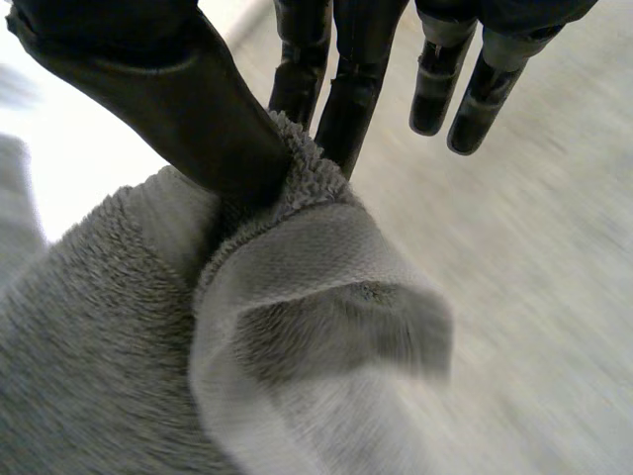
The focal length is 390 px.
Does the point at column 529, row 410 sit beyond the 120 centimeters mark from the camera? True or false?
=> false
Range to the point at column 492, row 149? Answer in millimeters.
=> Its depth is about 574 millimeters.
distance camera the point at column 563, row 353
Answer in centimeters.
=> Estimated at 49.7 centimeters.
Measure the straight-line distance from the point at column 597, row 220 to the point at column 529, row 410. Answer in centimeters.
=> About 26.3 centimeters, straight-line.
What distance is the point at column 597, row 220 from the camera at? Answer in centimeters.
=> The depth is 49.6 centimeters.
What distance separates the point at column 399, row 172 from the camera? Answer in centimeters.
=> It's 64.4 centimeters away.
